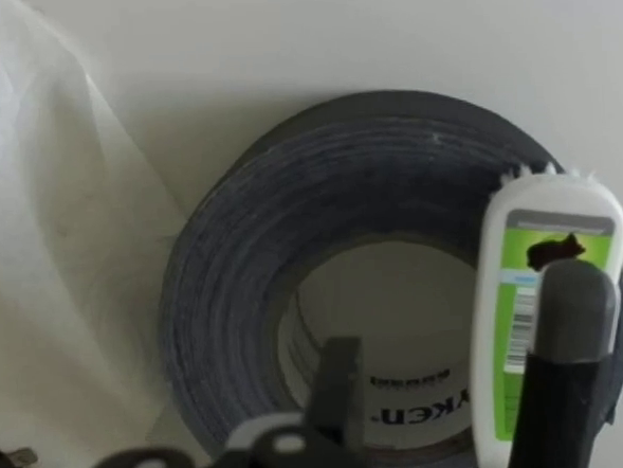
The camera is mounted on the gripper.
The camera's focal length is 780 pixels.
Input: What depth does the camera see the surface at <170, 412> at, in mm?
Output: 321 mm
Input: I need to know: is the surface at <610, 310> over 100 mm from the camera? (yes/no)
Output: yes
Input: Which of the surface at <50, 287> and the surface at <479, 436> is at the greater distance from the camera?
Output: the surface at <50, 287>
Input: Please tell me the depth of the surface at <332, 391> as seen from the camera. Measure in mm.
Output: 132 mm
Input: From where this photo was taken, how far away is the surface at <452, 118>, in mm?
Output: 230 mm
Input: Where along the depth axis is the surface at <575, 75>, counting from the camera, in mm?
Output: 260 mm
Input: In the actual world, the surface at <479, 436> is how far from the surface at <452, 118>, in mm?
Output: 96 mm
